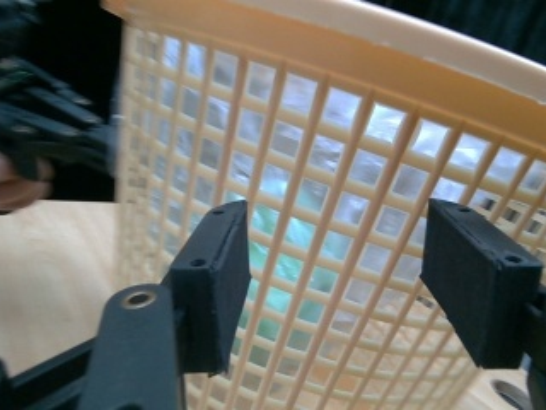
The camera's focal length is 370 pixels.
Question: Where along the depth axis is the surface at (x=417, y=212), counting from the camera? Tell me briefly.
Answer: Approximately 12.2 cm.

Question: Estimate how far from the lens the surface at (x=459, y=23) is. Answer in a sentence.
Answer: That's 215.4 cm.

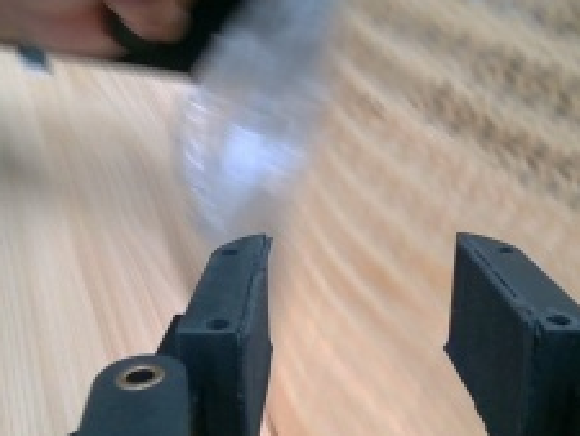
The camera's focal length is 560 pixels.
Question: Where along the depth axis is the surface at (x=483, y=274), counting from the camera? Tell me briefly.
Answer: Approximately 9.5 cm.

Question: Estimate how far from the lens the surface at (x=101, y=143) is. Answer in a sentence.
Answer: That's 39.6 cm.

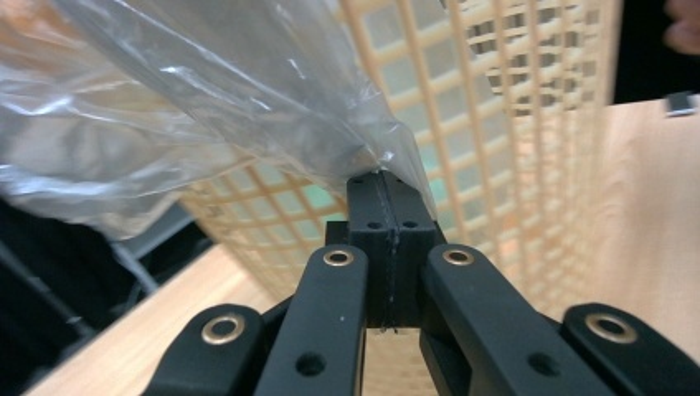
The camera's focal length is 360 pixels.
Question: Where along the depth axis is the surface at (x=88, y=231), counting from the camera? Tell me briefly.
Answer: Approximately 179.5 cm.

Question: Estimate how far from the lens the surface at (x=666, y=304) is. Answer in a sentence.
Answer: That's 21.8 cm.

